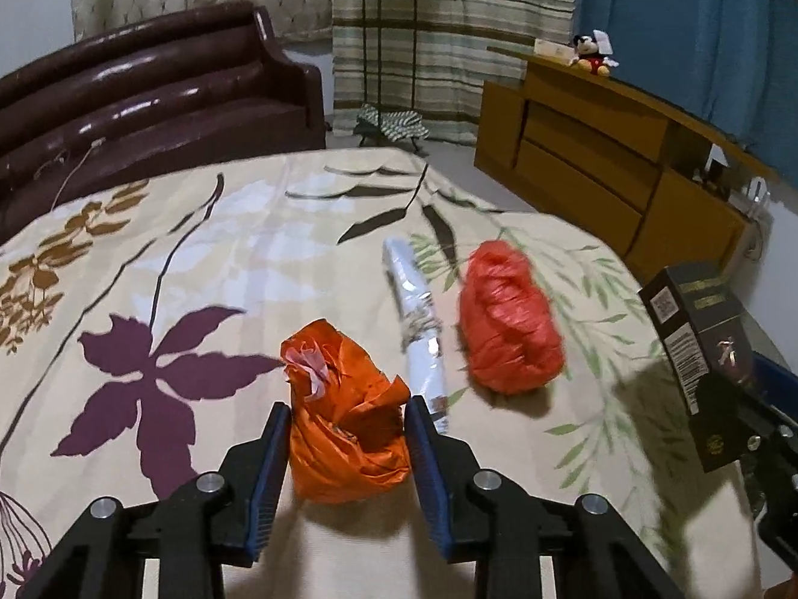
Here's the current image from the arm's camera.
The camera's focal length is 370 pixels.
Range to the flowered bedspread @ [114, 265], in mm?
About 240mm.
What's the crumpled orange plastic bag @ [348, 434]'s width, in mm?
About 33mm.
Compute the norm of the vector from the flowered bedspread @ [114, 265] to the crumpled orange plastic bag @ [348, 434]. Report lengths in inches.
About 9.4in.
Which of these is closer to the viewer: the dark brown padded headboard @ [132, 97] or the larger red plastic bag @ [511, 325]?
The larger red plastic bag.
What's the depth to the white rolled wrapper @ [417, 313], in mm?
About 179mm.
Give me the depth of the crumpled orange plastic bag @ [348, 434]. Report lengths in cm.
About 10.2cm.
